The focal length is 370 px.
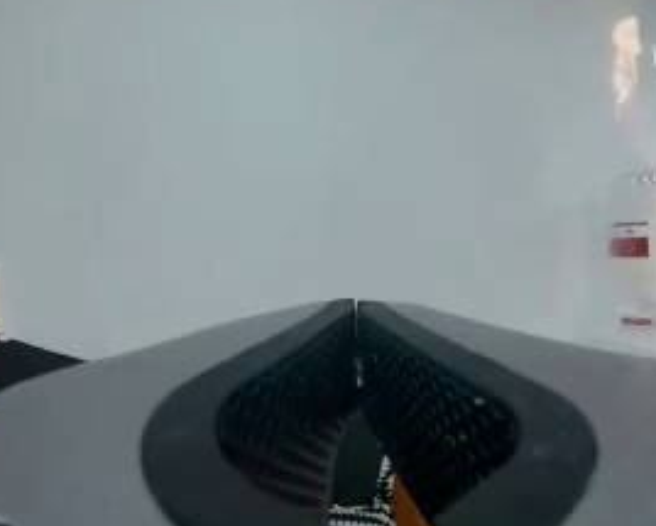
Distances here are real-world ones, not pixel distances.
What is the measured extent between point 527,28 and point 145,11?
138.9 cm

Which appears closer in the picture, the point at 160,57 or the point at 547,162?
the point at 160,57

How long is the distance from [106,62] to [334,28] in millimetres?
754

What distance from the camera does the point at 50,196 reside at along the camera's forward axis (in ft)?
3.272

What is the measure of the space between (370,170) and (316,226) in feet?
0.750

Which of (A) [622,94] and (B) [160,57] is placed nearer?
(B) [160,57]

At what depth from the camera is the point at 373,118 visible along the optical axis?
1045 millimetres

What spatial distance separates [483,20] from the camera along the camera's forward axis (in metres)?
1.037

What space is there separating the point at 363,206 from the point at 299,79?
435mm

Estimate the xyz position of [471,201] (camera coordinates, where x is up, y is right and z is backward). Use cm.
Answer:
(17.2, 44.3, -109.7)

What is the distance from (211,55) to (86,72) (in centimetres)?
42.1

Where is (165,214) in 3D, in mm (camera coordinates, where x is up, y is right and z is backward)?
(119, -465, -1030)

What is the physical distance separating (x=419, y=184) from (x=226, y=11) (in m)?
0.840

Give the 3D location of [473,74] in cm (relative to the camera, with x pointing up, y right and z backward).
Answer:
(60.3, 49.3, -105.6)

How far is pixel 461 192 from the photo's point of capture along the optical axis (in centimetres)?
109.1

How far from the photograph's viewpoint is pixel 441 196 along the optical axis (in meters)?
1.088

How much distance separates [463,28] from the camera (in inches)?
40.79

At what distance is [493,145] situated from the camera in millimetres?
1086

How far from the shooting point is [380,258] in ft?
3.582

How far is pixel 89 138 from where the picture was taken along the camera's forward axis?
0.986m
